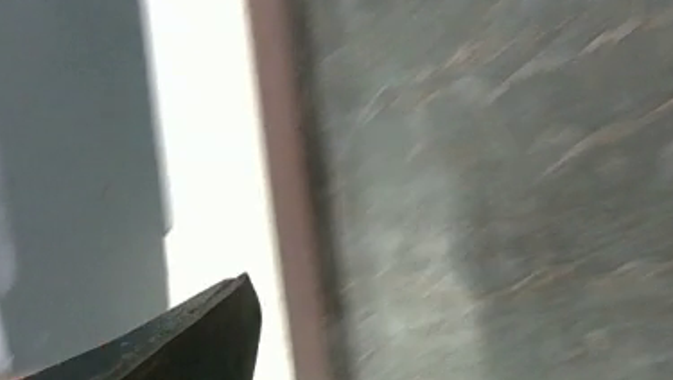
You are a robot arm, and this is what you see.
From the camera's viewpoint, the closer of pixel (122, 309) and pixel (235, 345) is pixel (235, 345).
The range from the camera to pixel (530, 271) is 19 centimeters.
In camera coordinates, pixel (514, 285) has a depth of 19 centimeters.
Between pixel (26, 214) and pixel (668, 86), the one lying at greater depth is pixel (26, 214).
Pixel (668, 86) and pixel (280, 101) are 10 centimeters apart.
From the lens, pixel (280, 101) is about 22 centimeters away.
